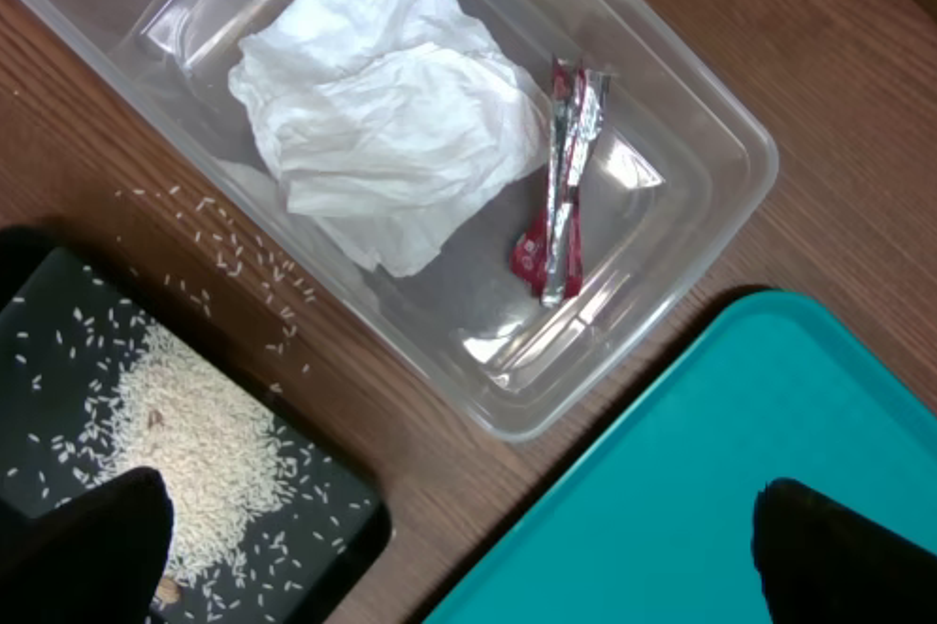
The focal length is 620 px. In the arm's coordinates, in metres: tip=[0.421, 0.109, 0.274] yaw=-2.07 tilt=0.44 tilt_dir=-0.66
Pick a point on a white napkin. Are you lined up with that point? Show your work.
White napkin: pixel (398, 115)
Going straight down, the gripper lands at: (433, 331)
Error right in the picture ~ -0.019 m
Error up in the picture ~ 0.119 m
Picture right, in the arm's axes = (cos(yaw), sin(yaw)) = (cos(-2.07), sin(-2.07)) = (-0.479, -0.878)
Picture up, in the arm's axes = (-sin(yaw), cos(yaw)) = (0.878, -0.479)
Move = error right * picture right + error up * picture up = -0.019 * (-0.479, -0.878) + 0.119 * (0.878, -0.479) = (0.114, -0.040) m
Goal = tip + move = (0.421, 0.109) + (0.114, -0.040) = (0.535, 0.069) m
Distance to move = sqrt(0.114**2 + (-0.040)**2) = 0.121 m
Lined up (within 0.02 m)? 0.121 >= 0.02, so no
